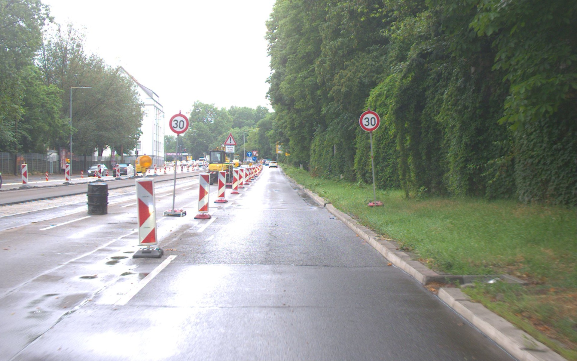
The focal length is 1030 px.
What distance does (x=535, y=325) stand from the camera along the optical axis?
864 centimetres

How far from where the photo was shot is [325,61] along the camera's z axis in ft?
186

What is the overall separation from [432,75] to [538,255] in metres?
19.5

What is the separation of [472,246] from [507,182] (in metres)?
12.7

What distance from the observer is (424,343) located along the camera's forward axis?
8.80 meters

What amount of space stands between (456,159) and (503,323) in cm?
2366

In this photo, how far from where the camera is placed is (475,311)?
33.3 ft

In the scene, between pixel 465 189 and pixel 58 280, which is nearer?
pixel 58 280

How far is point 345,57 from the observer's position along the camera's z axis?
5496cm

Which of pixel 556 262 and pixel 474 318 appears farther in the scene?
pixel 556 262

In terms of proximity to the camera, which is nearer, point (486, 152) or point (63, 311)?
point (63, 311)

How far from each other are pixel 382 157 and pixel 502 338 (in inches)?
1454

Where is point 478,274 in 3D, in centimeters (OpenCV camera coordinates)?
(246, 124, 1318)

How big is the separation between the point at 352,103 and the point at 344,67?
428 cm

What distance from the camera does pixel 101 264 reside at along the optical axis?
15236 millimetres

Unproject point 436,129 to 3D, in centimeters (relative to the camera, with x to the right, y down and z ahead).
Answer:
(484, -151, 3327)

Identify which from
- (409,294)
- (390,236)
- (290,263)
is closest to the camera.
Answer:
(409,294)

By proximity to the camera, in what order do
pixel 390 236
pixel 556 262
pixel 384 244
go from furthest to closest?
pixel 390 236 → pixel 384 244 → pixel 556 262

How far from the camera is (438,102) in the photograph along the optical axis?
32.9m

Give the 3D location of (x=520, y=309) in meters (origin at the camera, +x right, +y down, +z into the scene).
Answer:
(2.21, 1.24, 9.72)

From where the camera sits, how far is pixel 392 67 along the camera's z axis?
167 ft

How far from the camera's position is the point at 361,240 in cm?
2088

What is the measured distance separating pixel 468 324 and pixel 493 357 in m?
1.57
